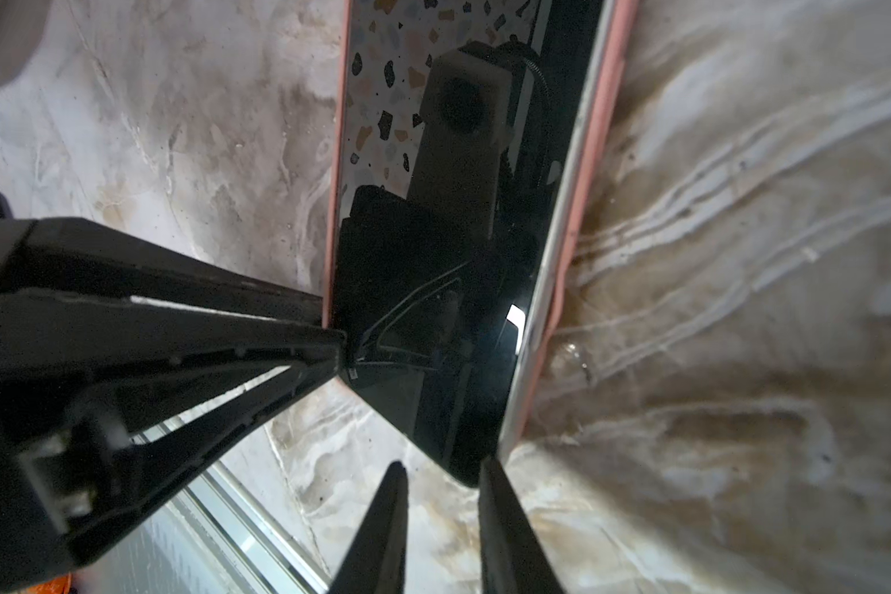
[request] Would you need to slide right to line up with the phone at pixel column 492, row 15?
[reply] yep
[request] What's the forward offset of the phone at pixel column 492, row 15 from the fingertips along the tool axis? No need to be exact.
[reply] 0.04 meters
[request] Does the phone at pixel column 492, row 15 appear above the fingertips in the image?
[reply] yep
